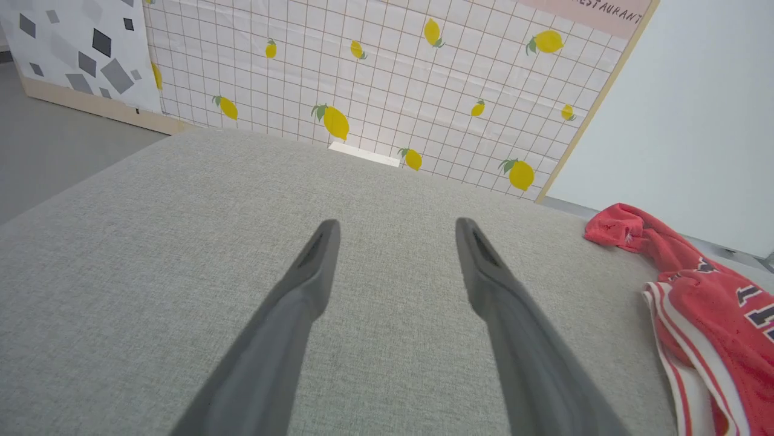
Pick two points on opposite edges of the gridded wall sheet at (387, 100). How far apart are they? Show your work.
Real size ≈ 126.4 cm
Opposite edges: (162, 100), (595, 100)
Apparent size = 595 − 162 = 433 px
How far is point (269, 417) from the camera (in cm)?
5.6
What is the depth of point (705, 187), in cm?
104.6
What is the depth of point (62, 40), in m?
0.824
